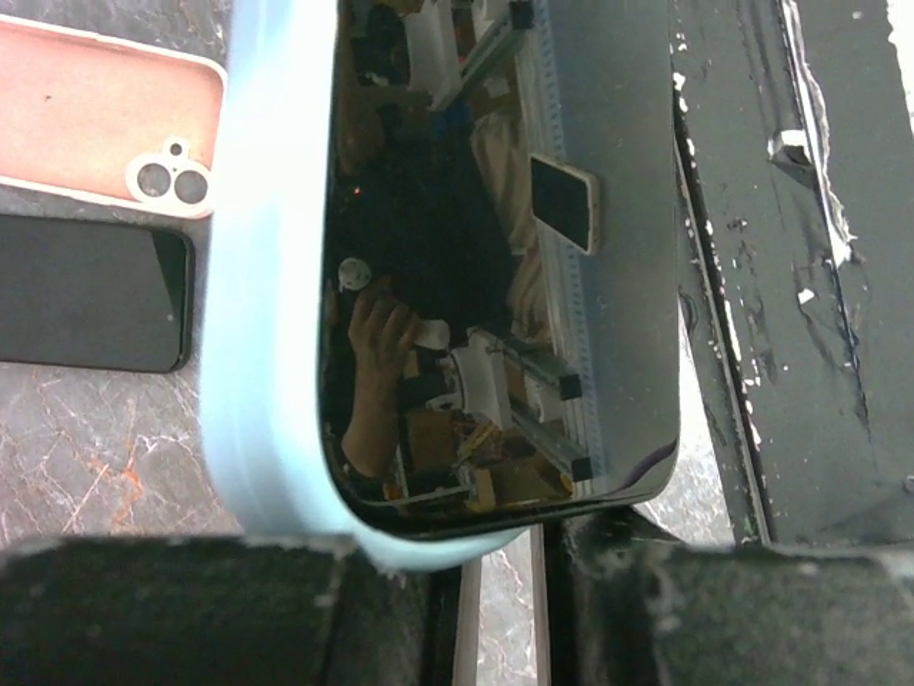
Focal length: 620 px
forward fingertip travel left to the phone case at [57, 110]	19 centimetres.
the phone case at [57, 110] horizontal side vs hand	Left.
